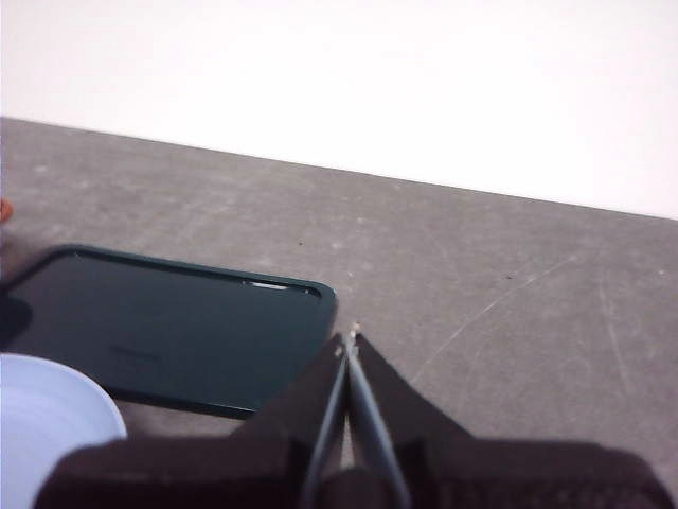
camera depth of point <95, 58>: 76.5 cm
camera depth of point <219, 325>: 36.9 cm
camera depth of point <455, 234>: 59.2 cm
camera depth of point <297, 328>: 37.9 cm
